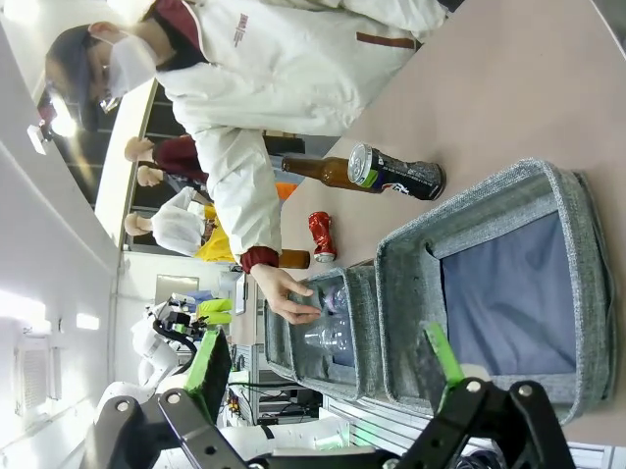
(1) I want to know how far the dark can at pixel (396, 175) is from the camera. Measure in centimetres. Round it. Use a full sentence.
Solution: From where the picture was taken, the dark can at pixel (396, 175) is about 46 cm away.
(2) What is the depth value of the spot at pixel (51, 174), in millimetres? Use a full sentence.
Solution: The spot at pixel (51, 174) sits 2638 mm from the camera.
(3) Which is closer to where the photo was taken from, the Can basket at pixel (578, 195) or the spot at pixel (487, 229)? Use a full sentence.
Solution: In the depth comparison of the Can basket at pixel (578, 195) and the spot at pixel (487, 229), the closer one is the Can basket at pixel (578, 195).
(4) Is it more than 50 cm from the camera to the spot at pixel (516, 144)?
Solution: No
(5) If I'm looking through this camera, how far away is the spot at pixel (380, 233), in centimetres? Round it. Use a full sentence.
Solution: The distance between the lens and the spot at pixel (380, 233) is 65 cm.
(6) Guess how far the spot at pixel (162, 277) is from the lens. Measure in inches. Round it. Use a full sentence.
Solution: The depth of the spot at pixel (162, 277) is 218 in.
